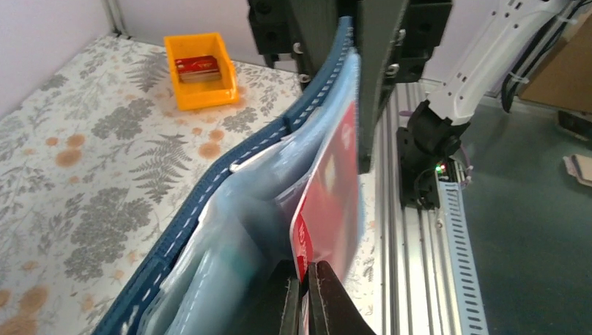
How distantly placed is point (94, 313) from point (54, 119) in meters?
0.390

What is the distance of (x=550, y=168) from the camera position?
66.7 centimetres

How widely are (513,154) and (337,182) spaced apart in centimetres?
73.3

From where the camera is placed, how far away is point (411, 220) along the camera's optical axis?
0.550 m

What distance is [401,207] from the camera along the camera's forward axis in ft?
1.858

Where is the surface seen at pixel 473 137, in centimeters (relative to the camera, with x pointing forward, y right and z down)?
(70.2, 39.8, -6.7)

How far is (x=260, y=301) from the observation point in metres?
0.067

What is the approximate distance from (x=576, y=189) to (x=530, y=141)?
13.4 centimetres

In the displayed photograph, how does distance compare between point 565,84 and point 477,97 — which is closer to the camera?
point 477,97

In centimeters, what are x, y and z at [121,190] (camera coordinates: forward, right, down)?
(52.2, -28.6, 3.7)

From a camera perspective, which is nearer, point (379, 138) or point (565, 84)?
point (379, 138)

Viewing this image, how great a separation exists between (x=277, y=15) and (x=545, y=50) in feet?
2.611

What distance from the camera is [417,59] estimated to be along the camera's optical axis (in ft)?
0.567

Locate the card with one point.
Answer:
(327, 201)

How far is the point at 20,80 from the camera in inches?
23.92

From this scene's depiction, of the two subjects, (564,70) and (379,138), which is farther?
(564,70)

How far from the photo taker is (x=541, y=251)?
53.9cm

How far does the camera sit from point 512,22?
383mm
